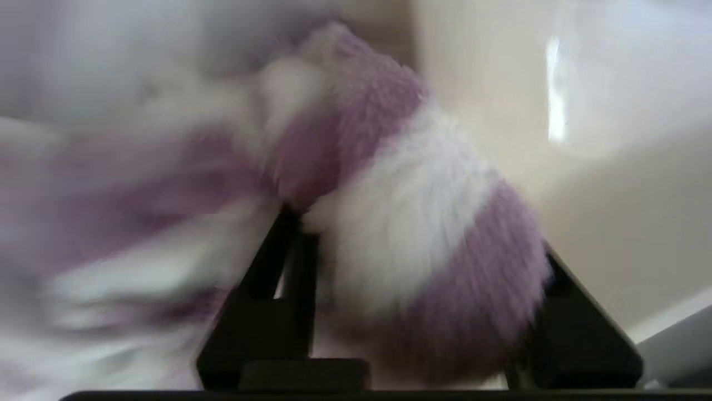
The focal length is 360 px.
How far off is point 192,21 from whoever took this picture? Depth: 12.1 cm.
